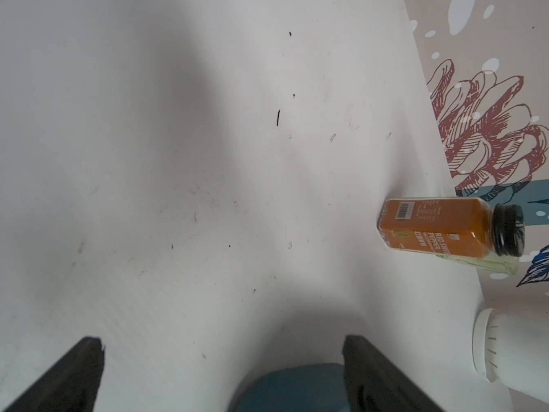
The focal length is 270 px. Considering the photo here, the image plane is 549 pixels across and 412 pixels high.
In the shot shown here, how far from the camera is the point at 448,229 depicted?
29.0 cm

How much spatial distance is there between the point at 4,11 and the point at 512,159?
642 millimetres

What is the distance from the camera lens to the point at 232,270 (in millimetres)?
190

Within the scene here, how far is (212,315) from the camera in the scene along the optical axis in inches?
7.05

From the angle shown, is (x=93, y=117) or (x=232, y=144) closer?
(x=93, y=117)

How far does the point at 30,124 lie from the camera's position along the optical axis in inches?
4.21

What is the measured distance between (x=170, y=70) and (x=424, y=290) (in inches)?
16.66

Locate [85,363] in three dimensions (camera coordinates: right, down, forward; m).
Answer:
(-0.058, 0.045, 0.077)

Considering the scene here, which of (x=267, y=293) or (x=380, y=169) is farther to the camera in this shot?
(x=380, y=169)

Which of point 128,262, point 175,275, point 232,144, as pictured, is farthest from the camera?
point 232,144

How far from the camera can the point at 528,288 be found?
0.643 meters

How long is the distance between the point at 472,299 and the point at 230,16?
62.0 cm

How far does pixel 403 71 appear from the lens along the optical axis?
395 mm

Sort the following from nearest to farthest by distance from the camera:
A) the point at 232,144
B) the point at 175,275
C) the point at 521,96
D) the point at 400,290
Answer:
1. the point at 175,275
2. the point at 232,144
3. the point at 400,290
4. the point at 521,96

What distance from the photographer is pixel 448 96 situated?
1.608 feet

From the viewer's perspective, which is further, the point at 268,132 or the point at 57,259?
the point at 268,132

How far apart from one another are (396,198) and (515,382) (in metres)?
0.404

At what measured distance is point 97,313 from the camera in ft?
0.422

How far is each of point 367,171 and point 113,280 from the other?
0.898 ft

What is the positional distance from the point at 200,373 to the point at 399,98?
1.229 ft

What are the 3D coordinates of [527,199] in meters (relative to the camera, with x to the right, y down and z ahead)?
(0.409, -0.012, 0.542)

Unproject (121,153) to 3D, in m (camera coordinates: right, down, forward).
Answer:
(-0.084, -0.027, 0.136)

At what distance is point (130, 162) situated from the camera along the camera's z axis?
0.458 feet
